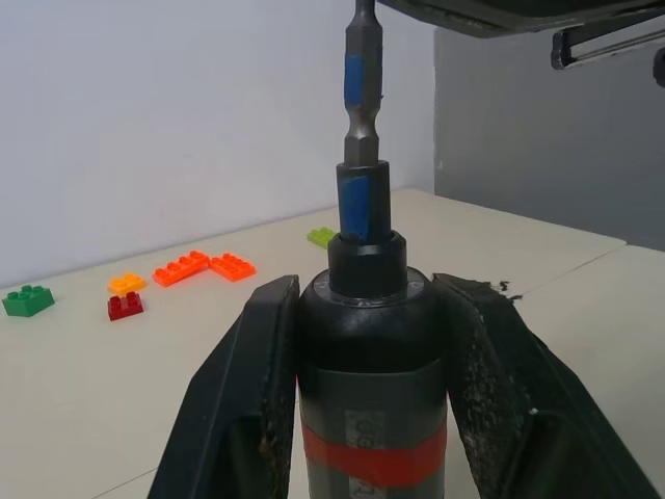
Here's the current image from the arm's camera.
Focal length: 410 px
(1) Range to the spot at pixel 397,254?
Solution: about 8.2 centimeters
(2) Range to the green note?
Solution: green note not found
(3) If I'm looking through this camera, how far away is the spot at pixel 350,255?
Solution: about 8.1 centimeters
(4) Give the pixel coordinates of the slim black electric screwdriver.
Solution: 366,386
